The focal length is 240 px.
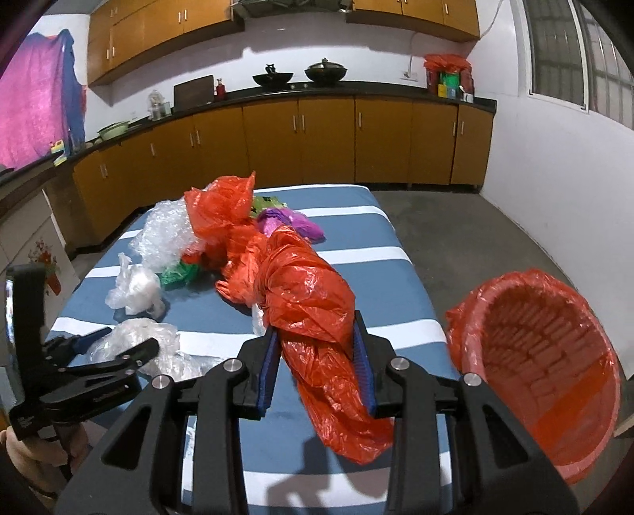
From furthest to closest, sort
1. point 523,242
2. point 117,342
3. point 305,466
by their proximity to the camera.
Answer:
point 523,242 > point 117,342 > point 305,466

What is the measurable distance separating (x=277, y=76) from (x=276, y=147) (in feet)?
1.817

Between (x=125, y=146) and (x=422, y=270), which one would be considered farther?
(x=125, y=146)

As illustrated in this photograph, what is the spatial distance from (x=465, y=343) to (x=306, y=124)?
5.131ft

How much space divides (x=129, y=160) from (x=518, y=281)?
2.275 meters

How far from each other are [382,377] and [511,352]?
380mm

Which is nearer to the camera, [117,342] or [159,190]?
[117,342]

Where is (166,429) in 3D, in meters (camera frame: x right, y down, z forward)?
(-0.040, 0.046, 0.043)

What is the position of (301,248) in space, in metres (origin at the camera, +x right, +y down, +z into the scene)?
(-0.008, -0.004, 0.122)

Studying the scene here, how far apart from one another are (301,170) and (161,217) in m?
1.427

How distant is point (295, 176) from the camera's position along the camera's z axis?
162.9 centimetres

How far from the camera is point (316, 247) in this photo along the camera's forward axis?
1.062 feet

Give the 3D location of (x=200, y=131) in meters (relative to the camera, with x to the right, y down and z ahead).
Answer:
(-0.804, -0.866, 1.386)

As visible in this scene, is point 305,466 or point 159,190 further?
point 159,190

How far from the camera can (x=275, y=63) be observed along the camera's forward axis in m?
1.528

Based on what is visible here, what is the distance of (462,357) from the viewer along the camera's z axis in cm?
17.8

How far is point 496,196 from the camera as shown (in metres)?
1.498

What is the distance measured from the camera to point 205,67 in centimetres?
147.2

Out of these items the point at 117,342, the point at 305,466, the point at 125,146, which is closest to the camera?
the point at 305,466

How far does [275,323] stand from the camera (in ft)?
0.325

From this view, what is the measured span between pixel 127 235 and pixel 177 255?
11.30 inches

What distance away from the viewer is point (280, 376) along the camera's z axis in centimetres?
18.0

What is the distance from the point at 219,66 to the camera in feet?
4.875
